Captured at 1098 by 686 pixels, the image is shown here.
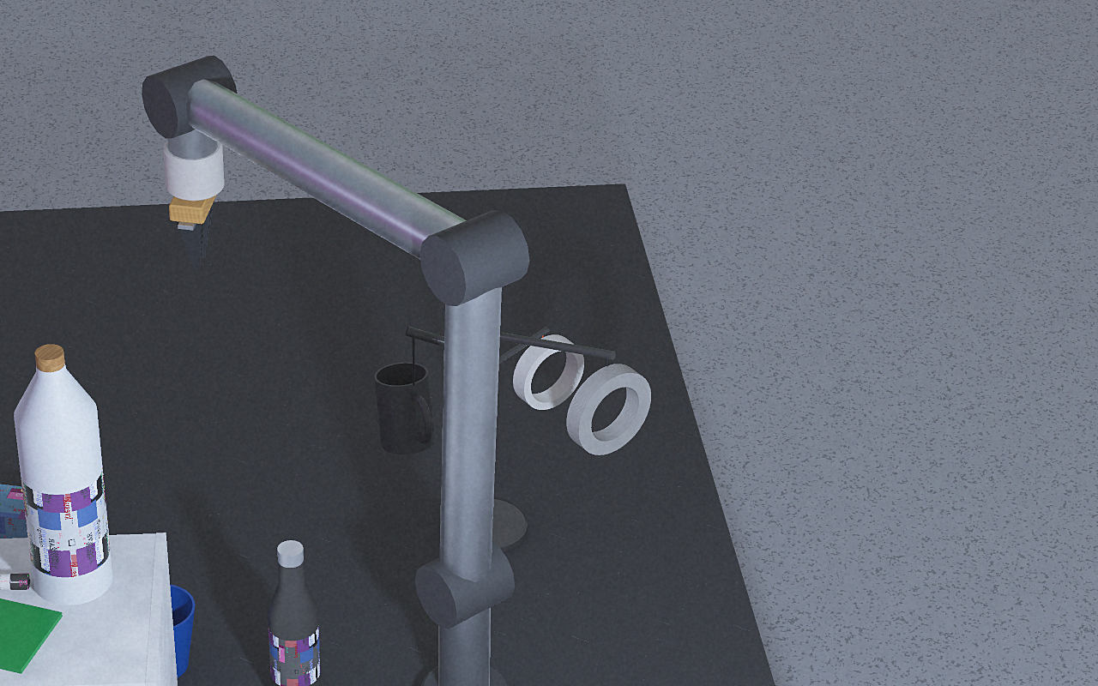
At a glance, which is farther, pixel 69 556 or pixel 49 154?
pixel 49 154

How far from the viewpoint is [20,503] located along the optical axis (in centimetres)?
322.7

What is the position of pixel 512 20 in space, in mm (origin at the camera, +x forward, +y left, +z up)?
(6175, 89, 788)

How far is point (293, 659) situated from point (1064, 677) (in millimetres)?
1696

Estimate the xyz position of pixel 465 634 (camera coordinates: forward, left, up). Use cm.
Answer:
(296.8, 9.8, -34.2)

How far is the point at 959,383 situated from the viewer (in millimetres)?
4935

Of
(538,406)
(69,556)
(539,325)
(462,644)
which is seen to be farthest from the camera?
(539,325)

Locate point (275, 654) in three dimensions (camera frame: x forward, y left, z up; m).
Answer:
(3.016, 0.326, -0.372)

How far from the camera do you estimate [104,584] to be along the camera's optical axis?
282.5 cm

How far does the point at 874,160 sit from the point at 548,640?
268.9 cm

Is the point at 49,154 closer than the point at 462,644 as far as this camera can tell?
No

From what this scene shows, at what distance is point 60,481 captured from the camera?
2.715 m

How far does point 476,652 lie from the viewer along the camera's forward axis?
9.807 feet

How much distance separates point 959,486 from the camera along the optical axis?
15.288ft

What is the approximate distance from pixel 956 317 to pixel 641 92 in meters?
1.110

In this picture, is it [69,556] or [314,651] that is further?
[314,651]

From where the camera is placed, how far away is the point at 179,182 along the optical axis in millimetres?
3097

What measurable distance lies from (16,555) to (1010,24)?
3.903 m

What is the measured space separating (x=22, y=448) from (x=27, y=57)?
3408 millimetres

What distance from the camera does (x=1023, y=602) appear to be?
4.389m

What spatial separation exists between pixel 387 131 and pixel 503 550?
2.519m

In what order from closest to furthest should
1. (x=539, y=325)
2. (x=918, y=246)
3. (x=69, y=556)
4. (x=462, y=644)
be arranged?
(x=69, y=556) → (x=462, y=644) → (x=539, y=325) → (x=918, y=246)

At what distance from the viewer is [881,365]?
4.980 m
